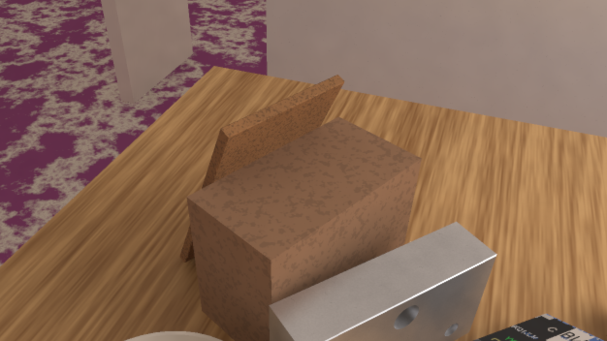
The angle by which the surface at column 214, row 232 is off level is 90°.
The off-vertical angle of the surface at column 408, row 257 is 90°.
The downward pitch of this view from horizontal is 36°.
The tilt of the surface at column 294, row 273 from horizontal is 90°.
